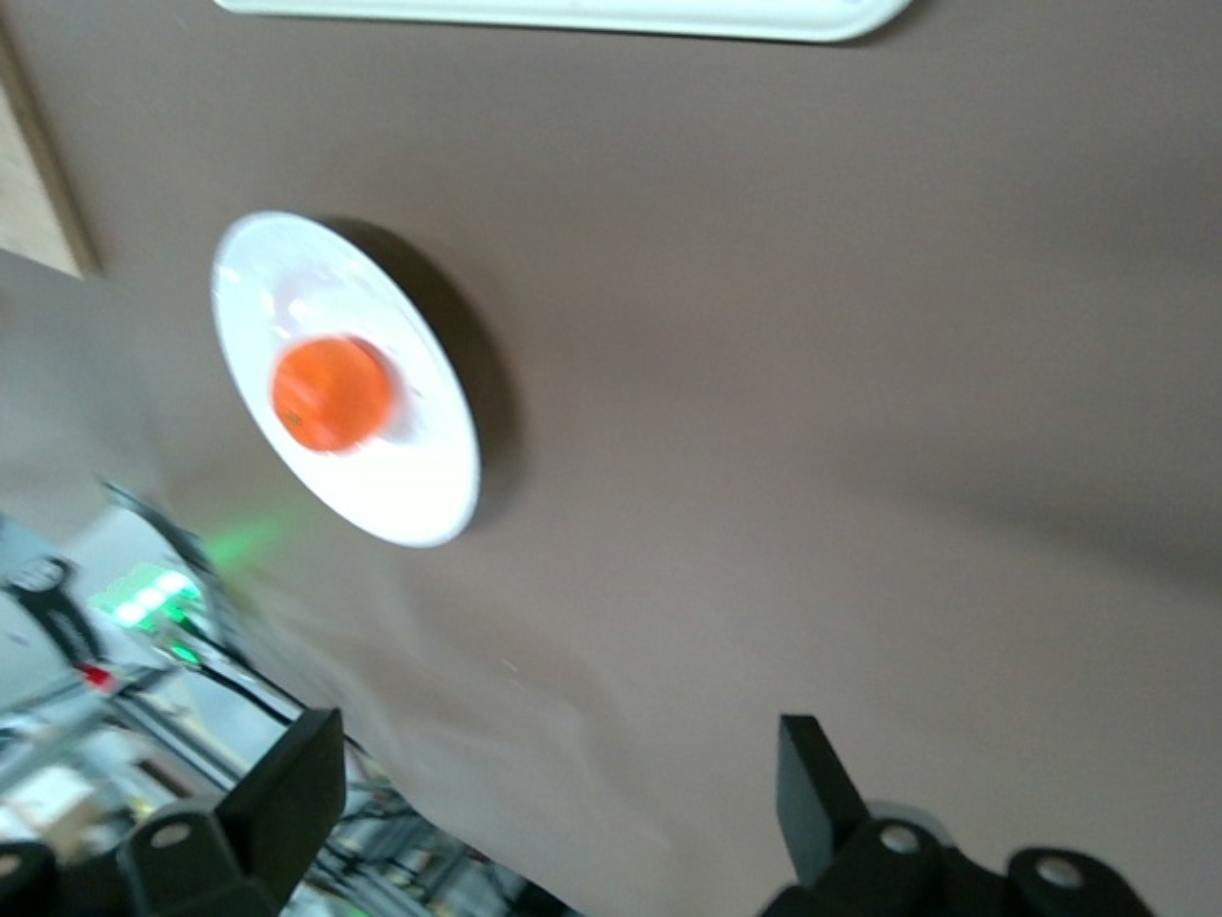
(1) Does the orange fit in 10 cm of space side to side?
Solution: yep
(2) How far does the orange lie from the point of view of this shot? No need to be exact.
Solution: I'd say 43 cm.
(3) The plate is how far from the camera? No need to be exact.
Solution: 49 cm or so.
